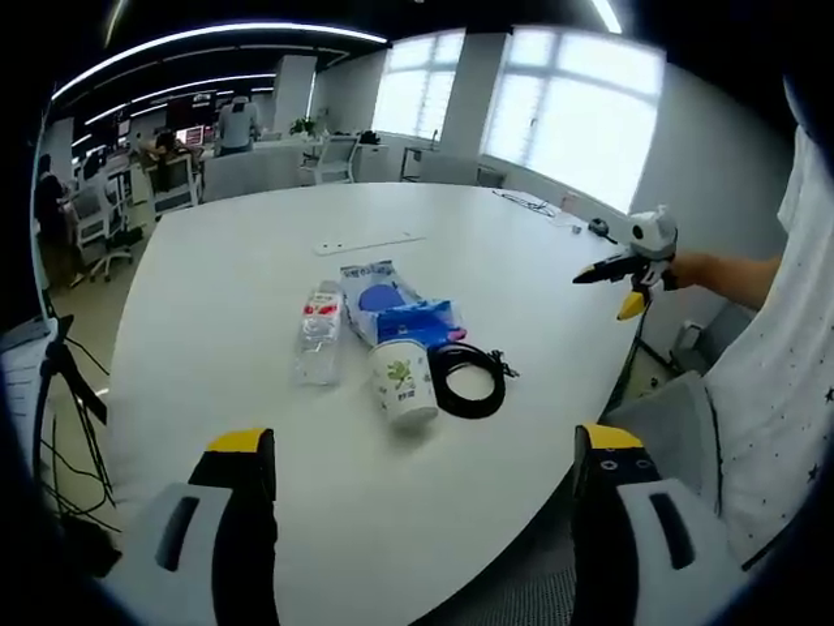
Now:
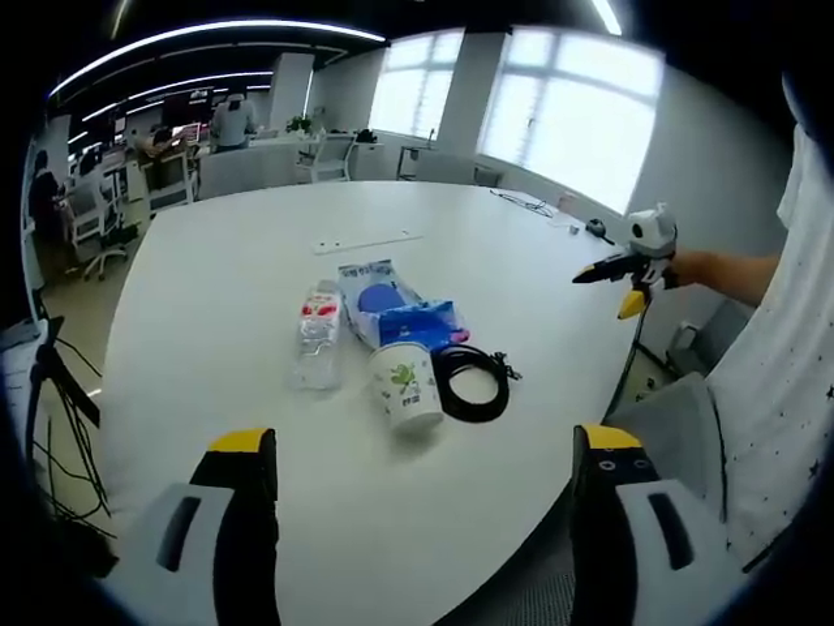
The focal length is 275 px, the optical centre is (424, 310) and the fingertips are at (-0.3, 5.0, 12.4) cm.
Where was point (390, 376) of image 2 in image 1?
[386, 372]
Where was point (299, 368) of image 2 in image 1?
[300, 364]
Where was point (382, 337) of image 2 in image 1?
[380, 334]
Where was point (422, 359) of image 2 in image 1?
[419, 356]
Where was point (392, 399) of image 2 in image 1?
[389, 394]
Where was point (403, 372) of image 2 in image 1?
[399, 368]
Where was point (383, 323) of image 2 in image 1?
[382, 321]
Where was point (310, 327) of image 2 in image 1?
[312, 326]
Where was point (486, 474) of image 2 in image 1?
[481, 468]
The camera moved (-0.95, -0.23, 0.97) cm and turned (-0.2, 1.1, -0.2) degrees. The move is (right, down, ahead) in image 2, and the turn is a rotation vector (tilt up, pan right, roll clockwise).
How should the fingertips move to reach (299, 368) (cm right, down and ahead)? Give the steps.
In image 1: (300, 364)
Lens distortion: small
Corrected for the turn = (300, 364) rotated by (0.2, -1.1, 0.2) degrees = (293, 363)
Disparity in x = 293 - 299 = -6 px, too small to triangulate
Depth by eye ~ 27.9 cm
Right of the camera ~ -14.0 cm
Down from the camera ~ 6.5 cm
Offset = (right, down, depth) - fingertips = (-14.0, 6.5, 27.9) - (-0.3, 5.0, 12.4) = (-13.7, 1.5, 15.5) cm
Would closing now pinch that exact spot? no
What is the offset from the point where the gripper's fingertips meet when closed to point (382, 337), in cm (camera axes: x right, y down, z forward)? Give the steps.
In image 1: (380, 334)
Lens distortion: small
Corrected for the turn = (380, 334) rotated by (0.2, -1.1, 0.2) degrees = (374, 333)
Disparity in x = 374 - 382 = -8 px, too small to triangulate
Depth by eye ~ 31.8 cm
Right of the camera = (x - centre x) * depth / focal length = (382 - 424) * 31.8 / 275 = -4.9 cm
Down from the camera = (y - centre y) * depth / focal length = (337 - 310) * 31.8 / 275 = 3.1 cm
Offset = (right, down, depth) - fingertips = (-4.9, 3.1, 31.8) - (-0.3, 5.0, 12.4) = (-4.6, -1.9, 19.4) cm
Would closing now pinch that exact spot? no
